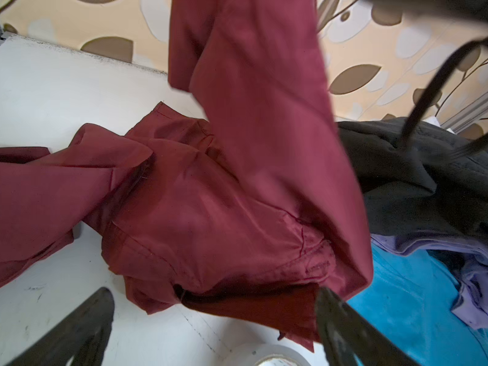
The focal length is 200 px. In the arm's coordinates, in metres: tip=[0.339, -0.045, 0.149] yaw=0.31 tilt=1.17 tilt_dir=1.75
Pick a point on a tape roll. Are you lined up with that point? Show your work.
Tape roll: at (263, 351)
Where the gripper would land, going straight down: (171, 332)
Gap right in the picture ~ 0.089 m
Gap up in the picture ~ -0.015 m
Picture right, in the arm's axes = (cos(yaw), sin(yaw)) = (cos(0.31), sin(0.31)) = (0.952, 0.305)
Picture up, in the arm's axes = (-sin(yaw), cos(yaw)) = (-0.305, 0.952)
Move = gap right * picture right + gap up * picture up = 0.089 * (0.952, 0.305) + (-0.015) * (-0.305, 0.952) = (0.089, 0.013) m
Target = tip + move = (0.339, -0.045) + (0.089, 0.013) = (0.428, -0.032) m
Distance to move = sqrt(0.089**2 + 0.013**2) = 0.090 m
Lined up (within 0.02 m)? 0.090 >= 0.02, so no
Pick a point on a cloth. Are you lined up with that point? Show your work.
Cloth: at (406, 301)
Where the gripper would land, going straight down: (171, 332)
Gap right in the picture ~ 0.328 m
Gap up in the picture ~ 0.037 m
Picture right, in the arm's axes = (cos(yaw), sin(yaw)) = (cos(0.31), sin(0.31)) = (0.952, 0.305)
Picture up, in the arm's axes = (-sin(yaw), cos(yaw)) = (-0.305, 0.952)
Move = gap right * picture right + gap up * picture up = 0.328 * (0.952, 0.305) + 0.037 * (-0.305, 0.952) = (0.301, 0.135) m
Target = tip + move = (0.339, -0.045) + (0.301, 0.135) = (0.640, 0.090) m
Distance to move = sqrt(0.301**2 + 0.135**2) = 0.330 m
Lined up (within 0.02 m)? 0.330 >= 0.02, so no
